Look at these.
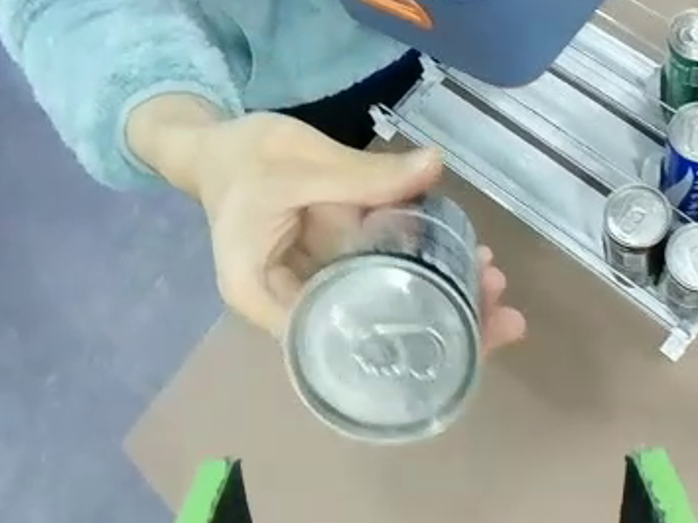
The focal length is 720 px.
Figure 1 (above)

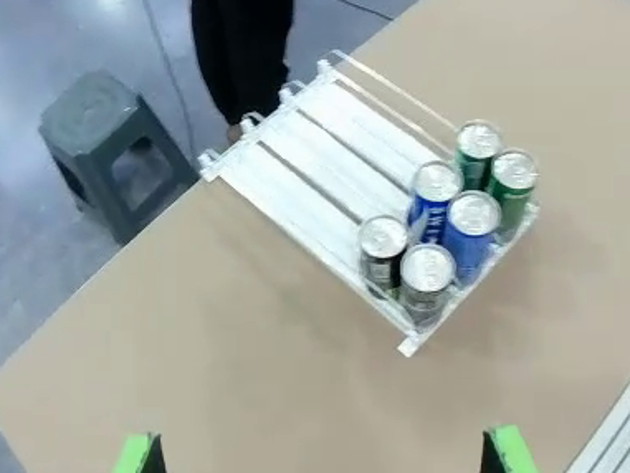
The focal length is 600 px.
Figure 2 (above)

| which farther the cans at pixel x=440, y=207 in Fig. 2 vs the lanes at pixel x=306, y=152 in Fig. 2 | lanes |
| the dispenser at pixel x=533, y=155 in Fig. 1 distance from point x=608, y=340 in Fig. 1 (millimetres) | 195 |
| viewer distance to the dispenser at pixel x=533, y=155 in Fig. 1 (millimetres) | 666 |
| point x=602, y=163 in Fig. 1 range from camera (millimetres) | 640 |
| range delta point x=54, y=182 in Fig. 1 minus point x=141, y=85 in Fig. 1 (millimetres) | 1724 |
